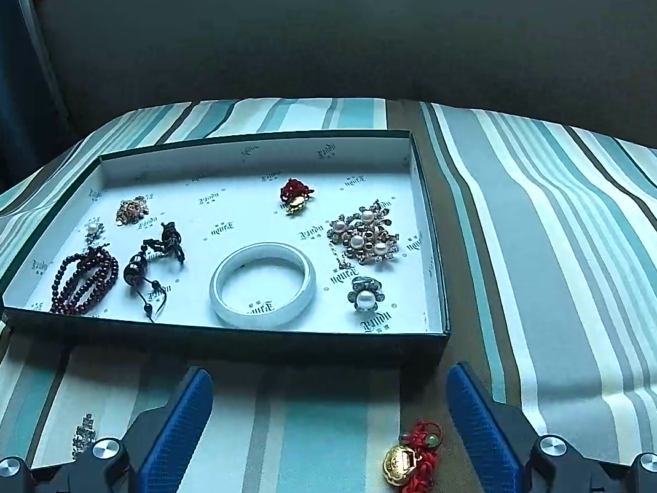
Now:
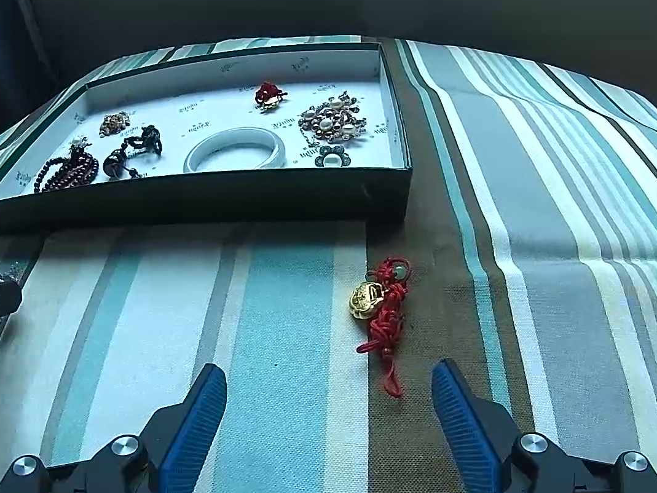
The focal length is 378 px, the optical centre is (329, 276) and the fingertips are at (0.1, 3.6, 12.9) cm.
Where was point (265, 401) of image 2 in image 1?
out of view
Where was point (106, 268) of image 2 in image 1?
[137, 404]
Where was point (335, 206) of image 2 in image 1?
[369, 358]
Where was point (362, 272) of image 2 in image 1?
[395, 431]
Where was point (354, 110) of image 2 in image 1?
[386, 223]
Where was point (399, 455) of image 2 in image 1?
out of view
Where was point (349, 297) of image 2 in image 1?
[382, 459]
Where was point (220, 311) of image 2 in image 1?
[258, 469]
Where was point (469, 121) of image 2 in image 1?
[502, 226]
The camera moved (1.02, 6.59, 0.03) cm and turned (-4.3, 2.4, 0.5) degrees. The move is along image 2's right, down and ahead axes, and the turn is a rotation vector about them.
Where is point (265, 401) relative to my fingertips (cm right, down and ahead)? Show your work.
Match in image 1: out of view, so can't triangulate
Estimated depth ≈ 14.5 cm
Right of the camera ≈ -2.6 cm
Down from the camera ≈ 5.1 cm
From the fingertips = (right, down, depth) − fingertips = (-2.6, 5.1, 14.5) − (0.1, 3.6, 12.9) = (-2.7, 1.5, 1.6) cm
Between the fingers? maybe
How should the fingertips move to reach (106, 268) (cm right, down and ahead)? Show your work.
Match in image 1: (137, 404)
Lens distortion: too large to triangulate
Estimated depth ≈ 19.4 cm
Right of the camera ≈ -13.1 cm
Down from the camera ≈ -0.4 cm
From the fingertips = (right, down, depth) − fingertips = (-13.1, -0.4, 19.4) − (0.1, 3.6, 12.9) = (-13.2, -4.0, 6.5) cm
Between the fingers? no
